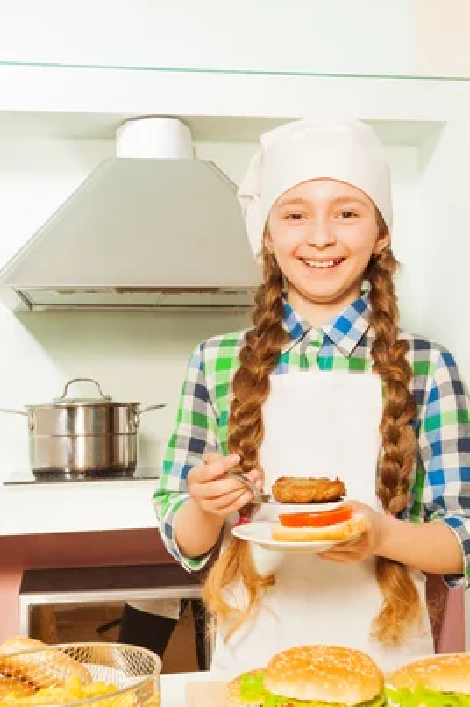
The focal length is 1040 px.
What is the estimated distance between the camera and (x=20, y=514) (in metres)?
2.61

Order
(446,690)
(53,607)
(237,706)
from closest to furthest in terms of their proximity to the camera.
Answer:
(446,690) < (237,706) < (53,607)

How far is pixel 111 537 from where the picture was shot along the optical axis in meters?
3.03

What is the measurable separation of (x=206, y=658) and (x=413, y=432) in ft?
4.15

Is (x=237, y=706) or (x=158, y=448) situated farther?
(x=158, y=448)

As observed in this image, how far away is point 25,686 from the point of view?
1.03 meters

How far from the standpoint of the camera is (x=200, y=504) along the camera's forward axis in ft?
4.86

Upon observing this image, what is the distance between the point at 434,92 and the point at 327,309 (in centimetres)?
137

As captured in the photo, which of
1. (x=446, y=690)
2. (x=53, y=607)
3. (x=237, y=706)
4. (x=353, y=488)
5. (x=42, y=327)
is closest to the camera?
(x=446, y=690)

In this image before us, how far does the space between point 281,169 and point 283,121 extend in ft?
4.05

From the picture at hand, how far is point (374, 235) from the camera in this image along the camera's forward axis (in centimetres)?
174

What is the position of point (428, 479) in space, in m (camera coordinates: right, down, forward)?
(0.32, 0.21, 1.71)

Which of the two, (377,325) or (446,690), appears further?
(377,325)

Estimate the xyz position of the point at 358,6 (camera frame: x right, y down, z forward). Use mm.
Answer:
(376, -1053, 3200)

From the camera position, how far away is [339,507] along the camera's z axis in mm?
1352

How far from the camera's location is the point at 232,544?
1.70m

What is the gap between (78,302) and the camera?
300 centimetres

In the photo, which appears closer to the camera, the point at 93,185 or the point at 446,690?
the point at 446,690

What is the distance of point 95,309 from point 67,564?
29.4 inches

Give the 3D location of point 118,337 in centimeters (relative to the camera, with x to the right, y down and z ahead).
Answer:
(-35, -5, 316)

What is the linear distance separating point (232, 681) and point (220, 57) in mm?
2303

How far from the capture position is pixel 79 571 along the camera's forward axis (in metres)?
2.95

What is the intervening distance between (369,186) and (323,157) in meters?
0.09
